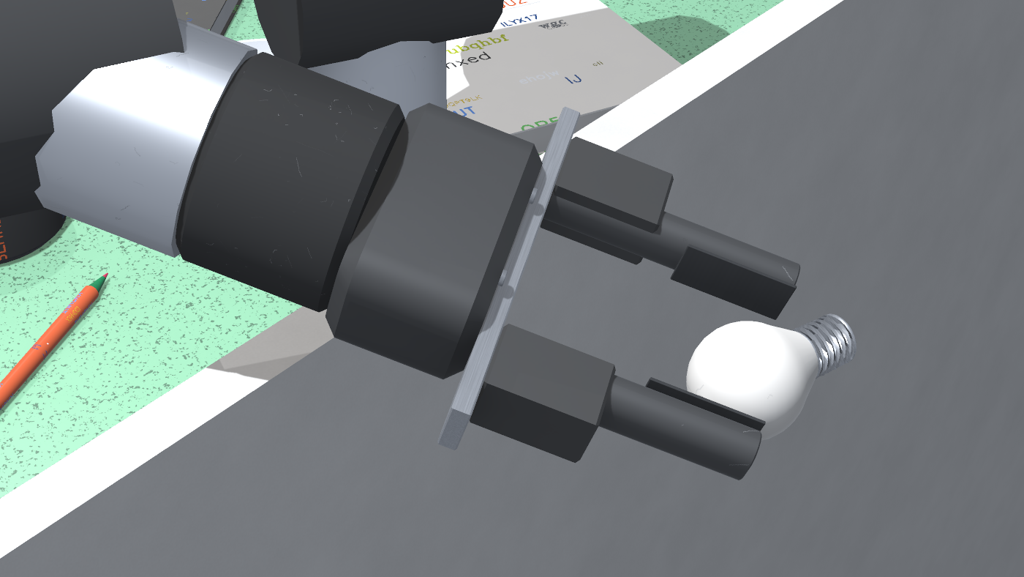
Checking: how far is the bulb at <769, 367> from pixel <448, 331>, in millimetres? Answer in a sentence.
It comes to 95 mm.
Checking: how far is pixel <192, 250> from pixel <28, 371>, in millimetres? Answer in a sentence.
It comes to 317 mm.
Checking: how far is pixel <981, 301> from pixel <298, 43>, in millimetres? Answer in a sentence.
It comes to 518 mm.
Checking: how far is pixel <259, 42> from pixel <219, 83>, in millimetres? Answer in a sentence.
It comes to 525 mm.
